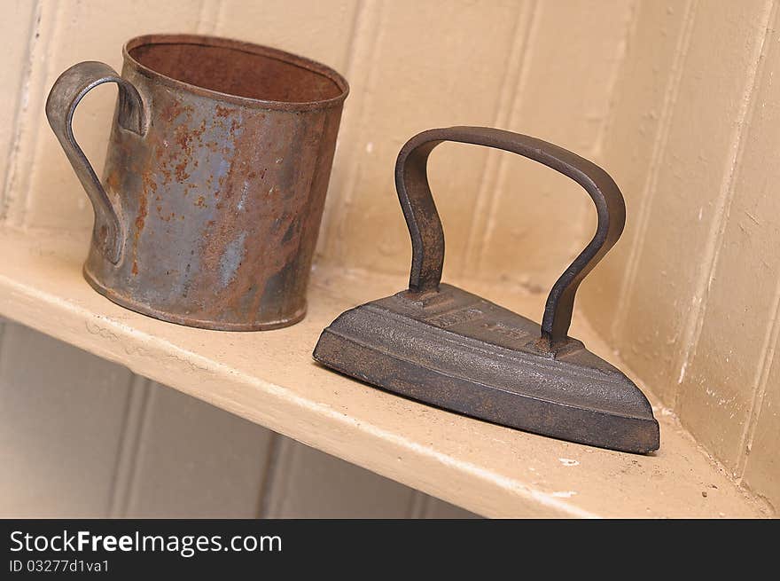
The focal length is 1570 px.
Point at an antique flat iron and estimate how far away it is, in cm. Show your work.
Position in the image: (487, 332)
Opposite edges: (396, 188), (649, 451)
Apparent size = sqrt((649 - 396)**2 + (451 - 188)**2) = 365 px
Actual size ~ 15.3 cm
Depth = focal length * actual size / apparent size = 1570 * 15.3 / 365 = 65.8 cm
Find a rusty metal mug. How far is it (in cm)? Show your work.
Position in the image: (206, 178)
Opposite edges: (200, 37), (214, 327)
Apparent size = sqrt((214 - 200)**2 + (327 - 37)**2) = 290 px
Actual size ~ 12.5 cm
Depth = focal length * actual size / apparent size = 1570 * 12.5 / 290 = 67.7 cm
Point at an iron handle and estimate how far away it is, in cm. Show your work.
Position in the image: (530, 150)
Opposite edges: (395, 176), (610, 247)
Apparent size = sqrt((610 - 395)**2 + (247 - 176)**2) = 226 px
Actual size ~ 9.5 cm
Depth = focal length * actual size / apparent size = 1570 * 9.5 / 226 = 66.0 cm
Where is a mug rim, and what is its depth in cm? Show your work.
Position in the image: (241, 48)
Opposite edges: (122, 48), (347, 92)
Apparent size = sqrt((347 - 122)**2 + (92 - 48)**2) = 229 px
Actual size ~ 10.4 cm
Depth = focal length * actual size / apparent size = 1570 * 10.4 / 229 = 71.3 cm
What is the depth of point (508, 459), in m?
0.628
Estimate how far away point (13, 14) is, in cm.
72.4
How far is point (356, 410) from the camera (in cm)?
64.4
